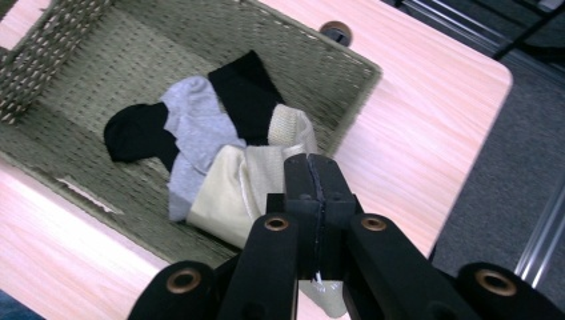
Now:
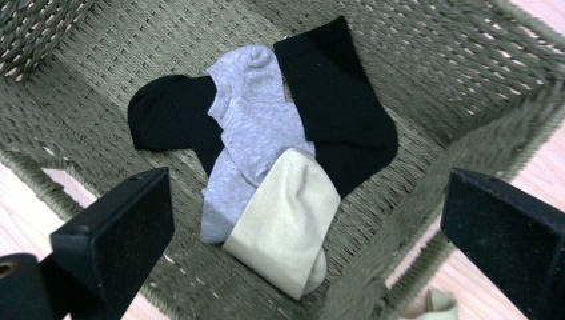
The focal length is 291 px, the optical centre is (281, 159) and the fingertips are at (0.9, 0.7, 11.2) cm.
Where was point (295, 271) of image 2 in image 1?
[240, 229]
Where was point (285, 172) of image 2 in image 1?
[225, 161]
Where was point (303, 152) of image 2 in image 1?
[236, 146]
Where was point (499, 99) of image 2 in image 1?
[353, 93]
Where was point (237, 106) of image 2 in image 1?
[185, 120]
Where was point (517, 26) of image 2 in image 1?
[338, 51]
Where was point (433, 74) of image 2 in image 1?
[317, 82]
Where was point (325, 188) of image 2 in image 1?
[255, 169]
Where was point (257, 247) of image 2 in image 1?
[211, 216]
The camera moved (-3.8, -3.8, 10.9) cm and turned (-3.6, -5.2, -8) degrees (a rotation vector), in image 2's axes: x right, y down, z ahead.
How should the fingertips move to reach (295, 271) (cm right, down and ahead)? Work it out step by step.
Match in image 1: (240, 229)
Lens distortion: small
With the camera's turn undone = (240, 229) rotated by (3.6, 5.2, 8) degrees = (259, 205)
Disparity in y = 205 - 271 = -66 px
Pixels from centre = 205 - 159 = 46 px
Depth = (focal length * move down - pixels from centre * move ahead) / disparity = (291 * (-3.8) - 46 * 10.9) / (-66) = (-1105.8 - 501.4) / (-66) = -1607.2 / (-66) = 24.4 cm
Right of the camera = (x - centre x) * depth / focal length = (295 - 281) * 24.4 / 291 = 1.2 cm
Down from the camera = (y - centre y) * depth / focal length = (271 - 159) * 24.4 / 291 = 9.4 cm
Offset = (right, down, depth) - fingertips = (1.2, 9.4, 24.4) - (0.9, 0.7, 11.2) = (0.3, 8.7, 13.2) cm
Would closing now pinch that exact spot? no
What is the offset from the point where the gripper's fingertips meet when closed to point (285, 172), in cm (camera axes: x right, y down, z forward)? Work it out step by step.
Match in image 1: (225, 161)
Lens distortion: small
With the camera's turn undone = (225, 161) rotated by (3.6, 5.2, 8) degrees = (253, 137)
Disparity in y = 137 - 172 = -35 px
Pixels from centre = 137 - 159 = -22 px
Depth = (focal length * move down - pixels from centre * move ahead) / disparity = (291 * (-3.8) - (-22) * 10.9) / (-35) = (-1105.8 - (-239.8)) / (-35) = -866 / (-35) = 24.7 cm
Right of the camera = (x - centre x) * depth / focal length = (285 - 281) * 24.7 / 291 = 0.3 cm
Down from the camera = (y - centre y) * depth / focal length = (172 - 159) * 24.7 / 291 = 1.1 cm
Offset = (right, down, depth) - fingertips = (0.3, 1.1, 24.7) - (0.9, 0.7, 11.2) = (-0.6, 0.4, 13.5) cm
Would closing now pinch that exact spot? no
